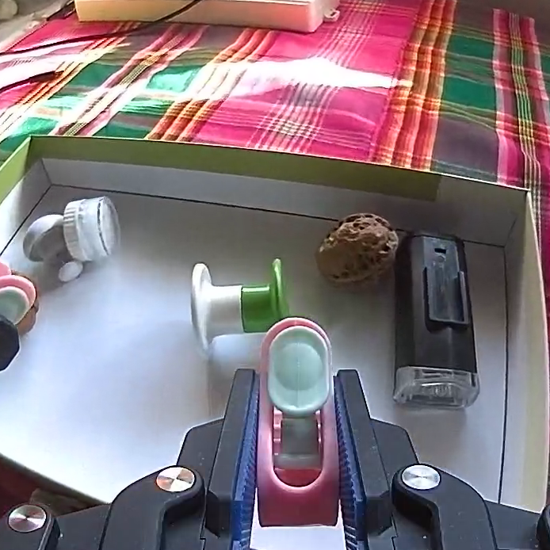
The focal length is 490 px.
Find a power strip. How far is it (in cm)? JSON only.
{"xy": [296, 0], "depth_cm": 33.5}
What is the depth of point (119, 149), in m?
0.214
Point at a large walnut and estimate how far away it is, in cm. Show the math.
Position in the image: (357, 250)
Edges: (328, 280), (388, 224)
Span in the image = √((388 − 328)² + (280 − 224)²) = 82 px
Physical span ≈ 3.1 cm
Distance = focal length × physical span / span in the image = 490 × 3.1 / 82 = 18.5 cm
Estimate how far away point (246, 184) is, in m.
0.211
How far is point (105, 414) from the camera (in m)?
0.163
